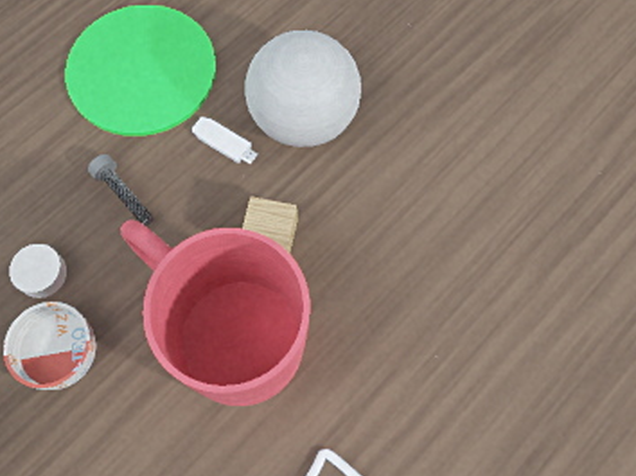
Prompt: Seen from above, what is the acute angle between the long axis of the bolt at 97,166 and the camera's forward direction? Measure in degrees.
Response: 45

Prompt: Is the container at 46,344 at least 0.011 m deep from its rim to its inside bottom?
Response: yes

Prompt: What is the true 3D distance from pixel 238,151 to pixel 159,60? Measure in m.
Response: 0.084

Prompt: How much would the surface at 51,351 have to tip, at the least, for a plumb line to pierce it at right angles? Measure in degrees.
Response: 0

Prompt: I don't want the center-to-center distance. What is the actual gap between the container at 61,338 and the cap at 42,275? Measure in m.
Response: 0.009

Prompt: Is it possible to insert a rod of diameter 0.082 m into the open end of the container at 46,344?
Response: no

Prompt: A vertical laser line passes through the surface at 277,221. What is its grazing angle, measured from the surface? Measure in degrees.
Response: 90

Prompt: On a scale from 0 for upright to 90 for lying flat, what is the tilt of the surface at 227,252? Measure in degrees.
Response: 2

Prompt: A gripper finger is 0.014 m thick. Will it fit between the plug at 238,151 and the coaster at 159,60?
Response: no

